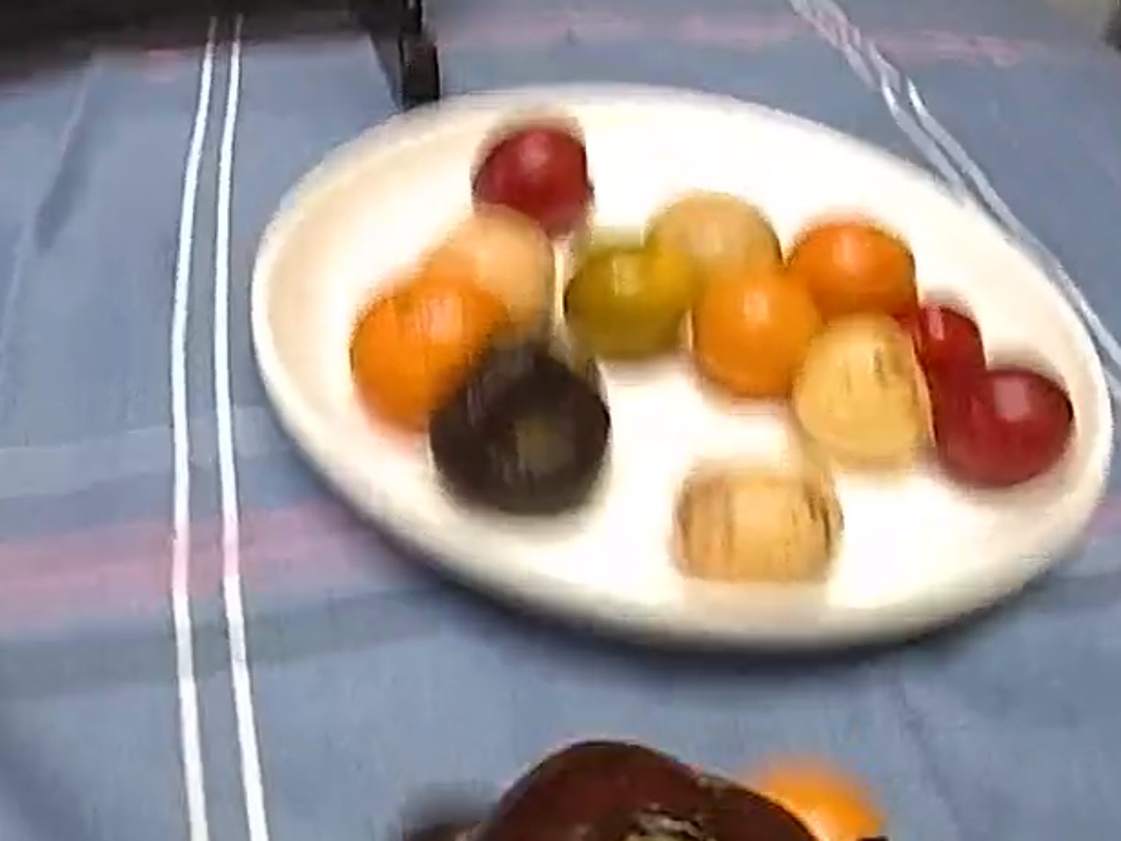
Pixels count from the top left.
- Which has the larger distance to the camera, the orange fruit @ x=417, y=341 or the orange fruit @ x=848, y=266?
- the orange fruit @ x=848, y=266
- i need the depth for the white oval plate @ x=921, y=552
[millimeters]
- 297 millimetres
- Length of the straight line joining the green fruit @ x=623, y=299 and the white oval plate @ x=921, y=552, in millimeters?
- 110 millimetres
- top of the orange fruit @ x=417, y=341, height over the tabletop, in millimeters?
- 42 millimetres
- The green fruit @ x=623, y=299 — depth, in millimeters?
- 312 millimetres
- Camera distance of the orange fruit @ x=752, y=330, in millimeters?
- 310 millimetres
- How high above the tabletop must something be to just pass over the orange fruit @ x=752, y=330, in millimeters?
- 33 millimetres
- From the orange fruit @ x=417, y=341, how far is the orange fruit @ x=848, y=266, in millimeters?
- 142 millimetres
